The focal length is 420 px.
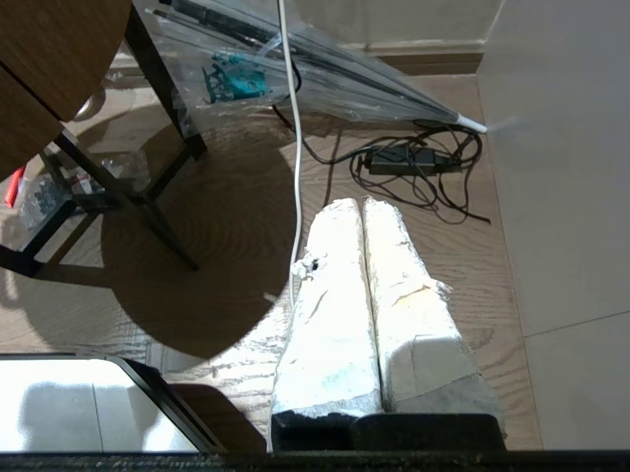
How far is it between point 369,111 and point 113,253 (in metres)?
0.50

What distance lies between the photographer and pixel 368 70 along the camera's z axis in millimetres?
679

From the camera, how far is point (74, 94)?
0.30 metres

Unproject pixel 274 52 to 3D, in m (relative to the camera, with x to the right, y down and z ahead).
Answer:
(-0.063, -0.274, 0.630)

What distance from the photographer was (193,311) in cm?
67.6

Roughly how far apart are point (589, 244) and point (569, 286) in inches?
2.71

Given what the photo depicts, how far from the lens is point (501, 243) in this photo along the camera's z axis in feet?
2.23

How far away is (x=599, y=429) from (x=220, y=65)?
67.8 centimetres

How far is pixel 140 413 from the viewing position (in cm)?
38.8

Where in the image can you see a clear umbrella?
[322,72]

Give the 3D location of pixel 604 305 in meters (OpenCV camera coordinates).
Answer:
(0.293, 0.071, 0.423)

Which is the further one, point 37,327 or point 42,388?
point 37,327

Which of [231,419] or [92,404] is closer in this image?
[92,404]

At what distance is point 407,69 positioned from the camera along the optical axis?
0.77 m

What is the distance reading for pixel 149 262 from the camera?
2.285 feet

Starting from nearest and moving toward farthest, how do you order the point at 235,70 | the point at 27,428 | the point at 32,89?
1. the point at 32,89
2. the point at 27,428
3. the point at 235,70

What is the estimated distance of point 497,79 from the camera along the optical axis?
2.166ft

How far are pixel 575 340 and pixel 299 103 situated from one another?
21.29 inches
